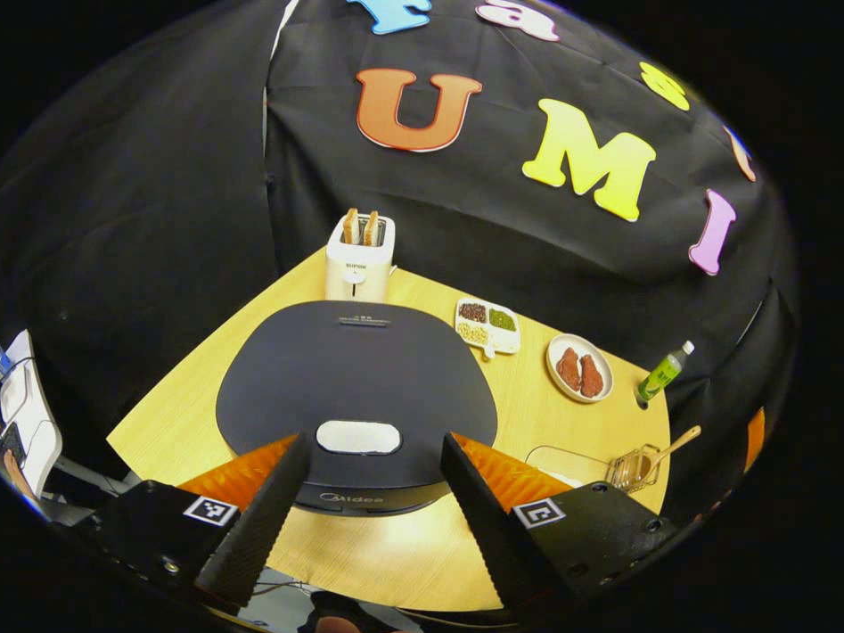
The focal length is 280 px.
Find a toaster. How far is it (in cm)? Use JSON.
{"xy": [359, 254], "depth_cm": 44.3}
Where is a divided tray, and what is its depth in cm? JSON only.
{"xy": [487, 324], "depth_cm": 58.1}
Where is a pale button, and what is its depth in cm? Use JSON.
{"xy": [358, 437], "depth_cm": 16.8}
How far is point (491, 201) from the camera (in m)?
0.602
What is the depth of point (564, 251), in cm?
61.5
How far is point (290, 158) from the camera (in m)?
0.647
